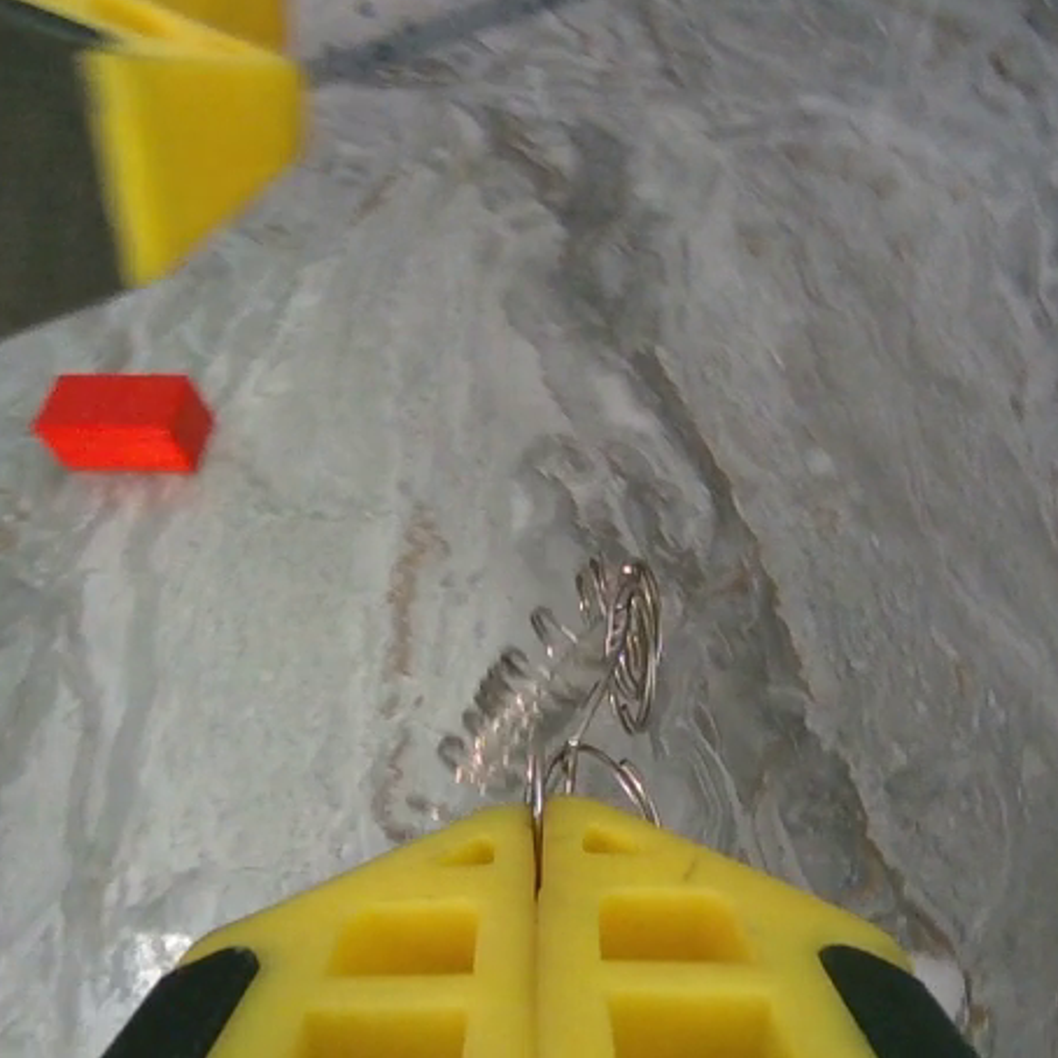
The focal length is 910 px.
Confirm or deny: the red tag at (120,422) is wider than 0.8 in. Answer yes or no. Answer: yes
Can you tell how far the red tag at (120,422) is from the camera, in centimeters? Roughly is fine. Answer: about 36 cm
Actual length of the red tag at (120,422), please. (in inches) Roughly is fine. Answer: about 3 in
